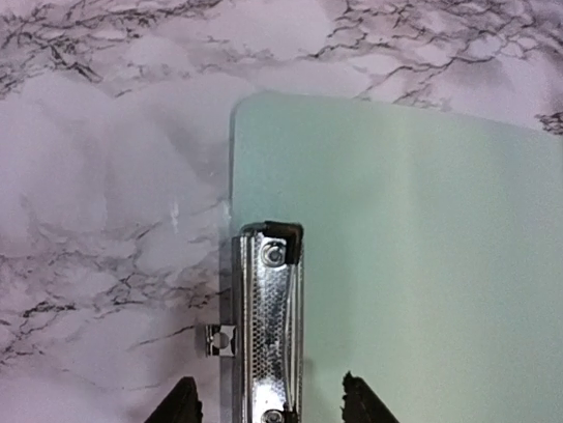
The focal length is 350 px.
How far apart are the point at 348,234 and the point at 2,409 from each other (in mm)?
197

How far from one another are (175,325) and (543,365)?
21.2 centimetres

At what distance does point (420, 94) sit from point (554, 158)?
106mm

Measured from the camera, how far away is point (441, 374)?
5.95 inches

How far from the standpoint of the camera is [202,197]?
0.148 metres

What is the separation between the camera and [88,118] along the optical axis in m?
0.146

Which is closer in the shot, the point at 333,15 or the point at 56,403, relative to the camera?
the point at 56,403

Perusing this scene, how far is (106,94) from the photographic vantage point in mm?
148

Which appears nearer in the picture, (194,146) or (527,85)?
(194,146)

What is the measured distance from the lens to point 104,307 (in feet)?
0.449

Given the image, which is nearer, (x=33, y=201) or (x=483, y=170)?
(x=33, y=201)

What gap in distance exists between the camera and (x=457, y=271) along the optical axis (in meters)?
0.159

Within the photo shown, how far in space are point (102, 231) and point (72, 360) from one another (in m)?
0.062

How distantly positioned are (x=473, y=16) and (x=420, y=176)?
0.127m

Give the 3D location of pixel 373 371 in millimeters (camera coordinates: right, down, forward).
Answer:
(42, 73, 147)

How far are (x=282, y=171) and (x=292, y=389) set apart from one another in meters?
0.094

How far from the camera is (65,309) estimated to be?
134 millimetres

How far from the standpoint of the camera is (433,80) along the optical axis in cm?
17.1

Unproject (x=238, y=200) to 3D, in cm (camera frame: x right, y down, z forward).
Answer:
(-1.8, -0.5, 14.9)

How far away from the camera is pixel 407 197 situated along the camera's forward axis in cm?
16.0

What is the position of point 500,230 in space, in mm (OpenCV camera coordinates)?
(118, 10, 165)
